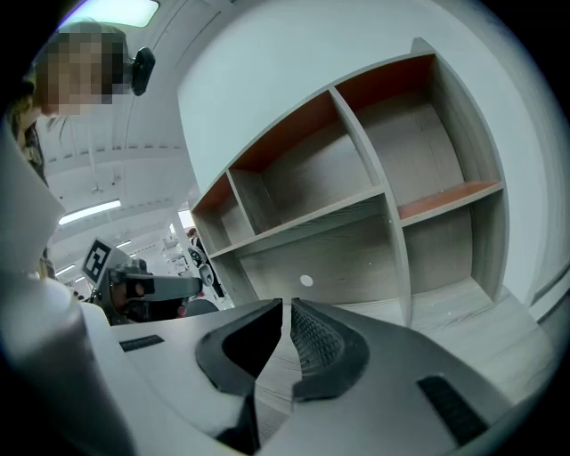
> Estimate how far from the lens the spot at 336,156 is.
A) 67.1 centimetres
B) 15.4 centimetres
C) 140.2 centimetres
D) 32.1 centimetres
D
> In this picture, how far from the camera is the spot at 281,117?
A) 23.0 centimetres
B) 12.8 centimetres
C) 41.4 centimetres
A
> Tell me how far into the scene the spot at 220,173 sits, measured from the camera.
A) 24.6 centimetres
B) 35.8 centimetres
B
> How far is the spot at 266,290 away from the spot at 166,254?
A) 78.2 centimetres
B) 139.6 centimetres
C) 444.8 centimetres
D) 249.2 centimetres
C
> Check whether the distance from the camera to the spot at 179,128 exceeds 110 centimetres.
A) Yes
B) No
A
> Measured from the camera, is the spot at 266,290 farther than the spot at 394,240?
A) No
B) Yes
B
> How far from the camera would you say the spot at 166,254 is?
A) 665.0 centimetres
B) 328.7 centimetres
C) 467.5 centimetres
B
